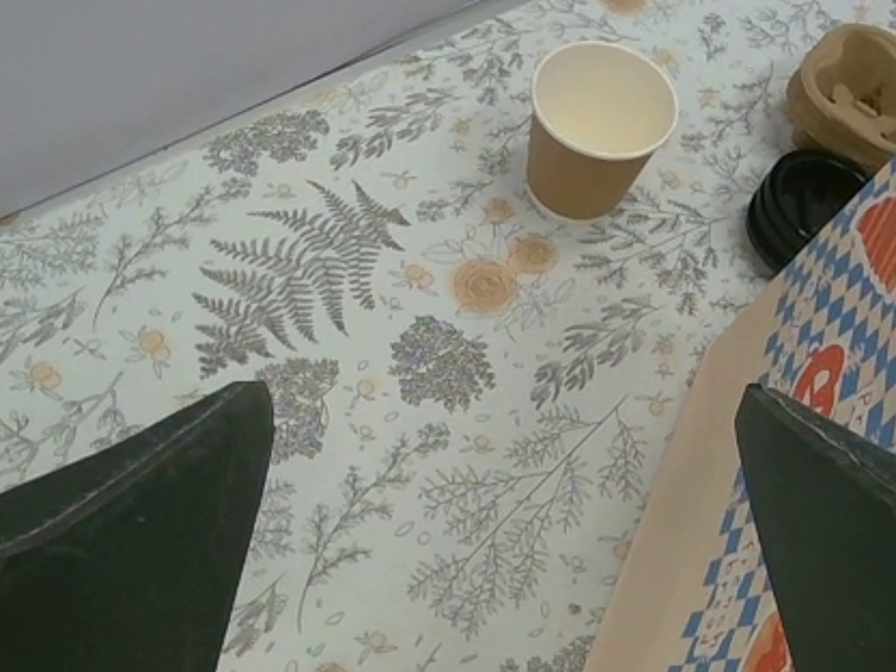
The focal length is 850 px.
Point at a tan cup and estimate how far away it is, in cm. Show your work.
Position in the image: (604, 100)
Edges: (597, 216), (608, 44)
Apparent size = √((608 - 597)² + (216 - 44)²) = 172 px
Physical size ≈ 10.5 cm
Distance from the camera = focal length · physical size / apparent size = 850 · 10.5 / 172 = 51.9 cm
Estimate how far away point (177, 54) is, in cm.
50.7
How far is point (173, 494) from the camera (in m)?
0.107
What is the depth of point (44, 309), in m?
0.470
